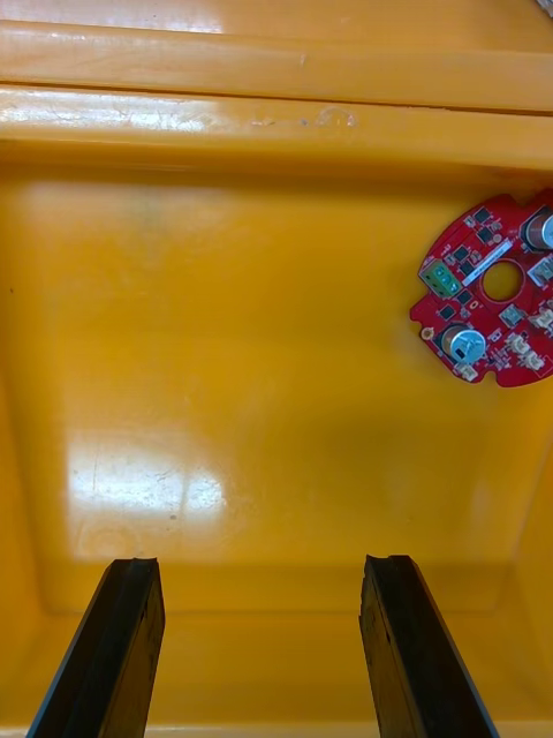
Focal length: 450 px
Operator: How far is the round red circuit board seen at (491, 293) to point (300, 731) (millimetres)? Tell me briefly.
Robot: About 254mm apart.
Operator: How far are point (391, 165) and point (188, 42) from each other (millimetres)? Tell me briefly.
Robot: Looks like 74mm.
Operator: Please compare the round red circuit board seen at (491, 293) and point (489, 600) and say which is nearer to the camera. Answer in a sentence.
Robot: The round red circuit board seen at (491, 293) is closer to the camera.
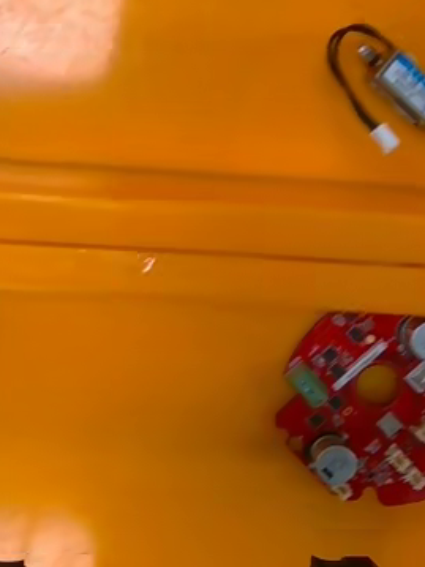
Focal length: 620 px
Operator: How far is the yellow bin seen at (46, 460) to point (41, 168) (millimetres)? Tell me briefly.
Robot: About 125mm apart.
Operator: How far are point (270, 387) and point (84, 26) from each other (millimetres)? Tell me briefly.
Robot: Looks like 164mm.
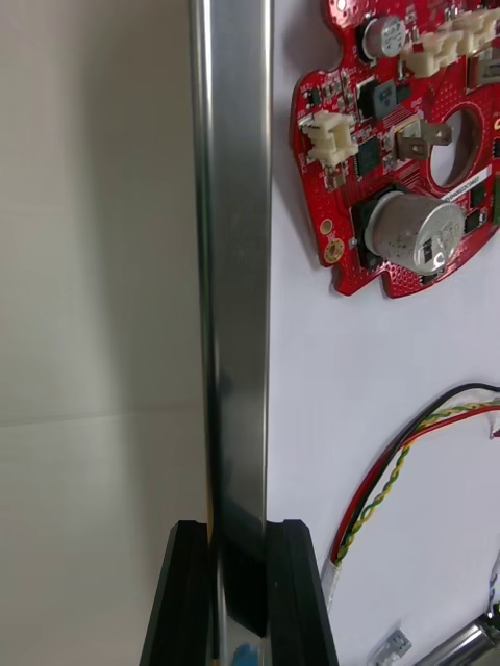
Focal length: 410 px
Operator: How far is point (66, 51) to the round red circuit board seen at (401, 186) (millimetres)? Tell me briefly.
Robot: About 104mm apart.
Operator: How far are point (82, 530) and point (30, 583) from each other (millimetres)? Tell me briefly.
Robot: Looks like 29mm.
